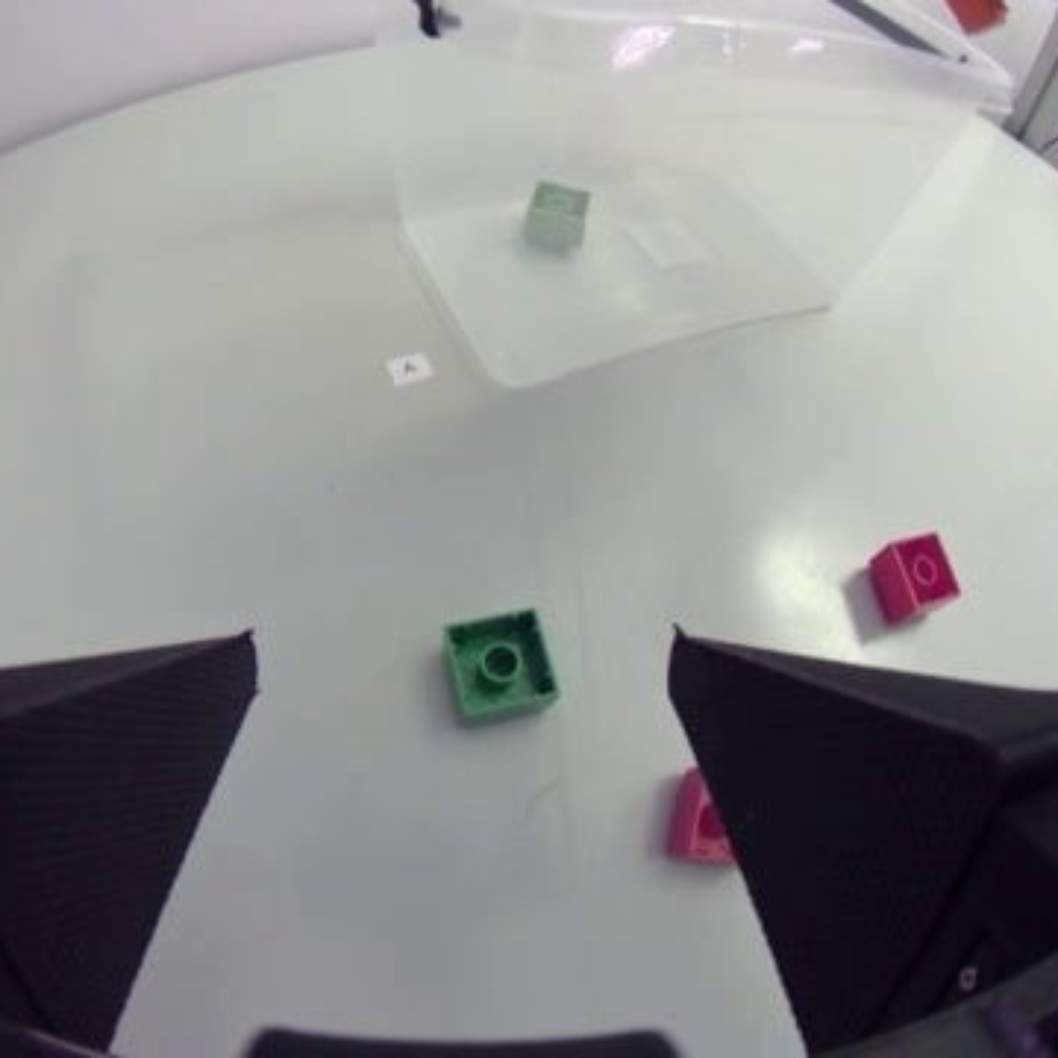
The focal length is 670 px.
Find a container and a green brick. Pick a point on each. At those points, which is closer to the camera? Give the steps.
Container: pixel (745, 127), depth ≈ 18.4 cm
Green brick: pixel (504, 680), depth ≈ 20.5 cm
Comparison: 18.4 < 20.5
Closer: container
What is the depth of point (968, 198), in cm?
45.0
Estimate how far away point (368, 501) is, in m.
0.262
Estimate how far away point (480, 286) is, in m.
0.328
